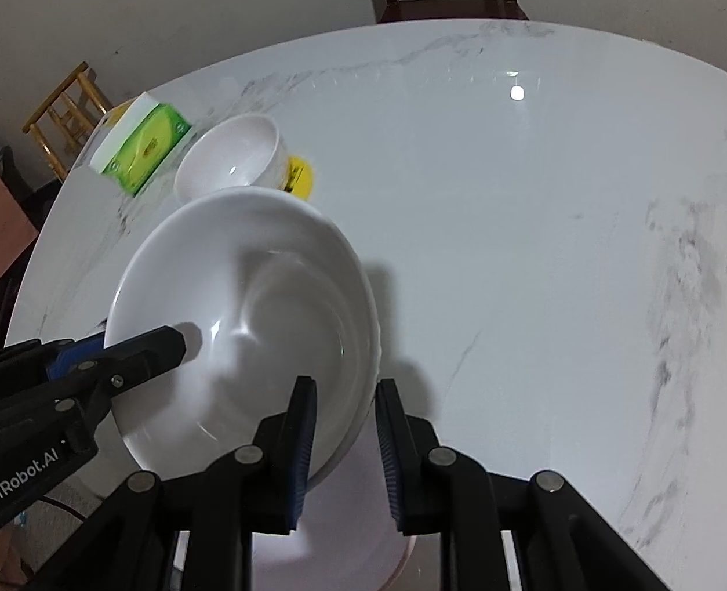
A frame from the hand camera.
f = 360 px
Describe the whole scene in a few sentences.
Black robotic grippers are at work over a glossy white table with grey marbling, and a white bowl is held tilted in the foreground. Another white bowl, a green and white pack and something yellow sit farther back on the left. A wooden chair stands beyond the table's edge.
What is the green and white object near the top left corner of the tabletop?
A pack of tissues
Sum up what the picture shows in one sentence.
Black robot grippers handle a white bowl above a shiny marbled table.
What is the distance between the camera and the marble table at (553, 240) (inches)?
9.8 inches
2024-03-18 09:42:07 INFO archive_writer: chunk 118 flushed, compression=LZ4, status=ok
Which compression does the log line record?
LZ4
